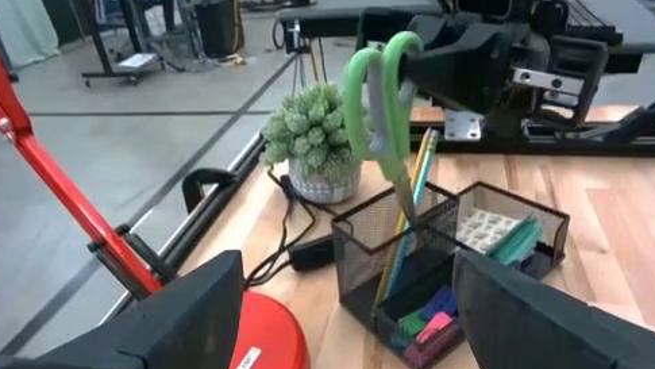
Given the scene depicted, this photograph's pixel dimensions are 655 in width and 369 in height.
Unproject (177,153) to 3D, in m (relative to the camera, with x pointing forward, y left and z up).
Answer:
(2.730, 0.951, 0.197)

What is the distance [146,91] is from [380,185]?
12.191 feet

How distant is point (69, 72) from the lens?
4.533 m

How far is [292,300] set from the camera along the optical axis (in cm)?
42.8

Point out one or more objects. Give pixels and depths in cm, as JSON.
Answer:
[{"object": "green-handled scissors", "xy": [377, 97], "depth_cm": 25.5}]

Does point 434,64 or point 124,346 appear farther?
point 434,64

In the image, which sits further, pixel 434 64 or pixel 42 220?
pixel 42 220

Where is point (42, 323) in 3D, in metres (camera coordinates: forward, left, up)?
(1.631, 1.110, -0.541)

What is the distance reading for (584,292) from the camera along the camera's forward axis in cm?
40.7

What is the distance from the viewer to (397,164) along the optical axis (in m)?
0.285

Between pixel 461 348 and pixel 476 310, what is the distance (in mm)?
303

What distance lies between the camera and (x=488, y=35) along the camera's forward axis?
28.9 centimetres

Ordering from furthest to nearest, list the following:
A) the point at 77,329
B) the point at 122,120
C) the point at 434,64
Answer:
the point at 122,120
the point at 77,329
the point at 434,64

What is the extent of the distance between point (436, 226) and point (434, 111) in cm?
44.6

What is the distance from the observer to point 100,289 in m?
1.761

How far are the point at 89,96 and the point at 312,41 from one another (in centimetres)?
354.9

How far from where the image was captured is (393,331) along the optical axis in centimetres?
35.6

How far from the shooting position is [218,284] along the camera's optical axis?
0.084 meters
